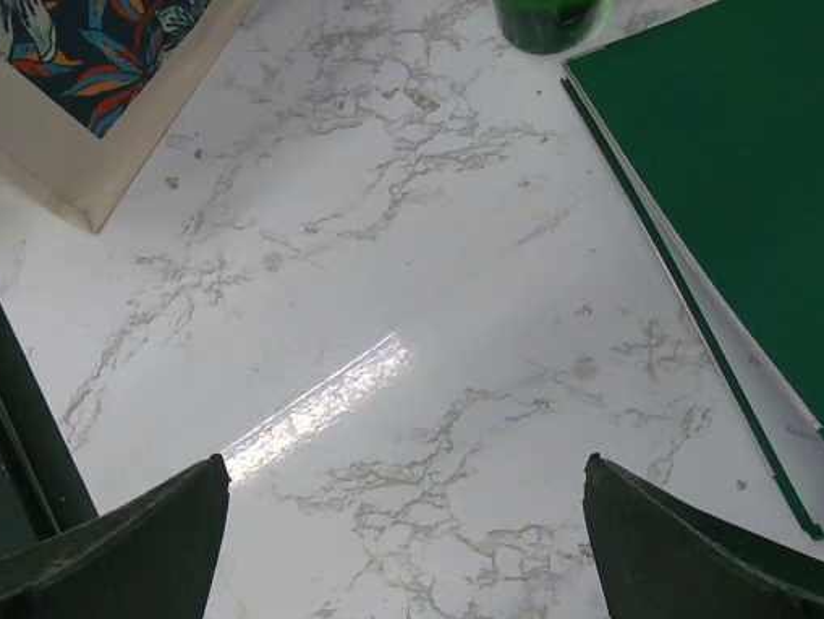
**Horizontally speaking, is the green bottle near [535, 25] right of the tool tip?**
yep

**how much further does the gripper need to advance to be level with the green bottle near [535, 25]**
30.7 centimeters

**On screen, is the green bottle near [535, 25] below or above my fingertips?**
above

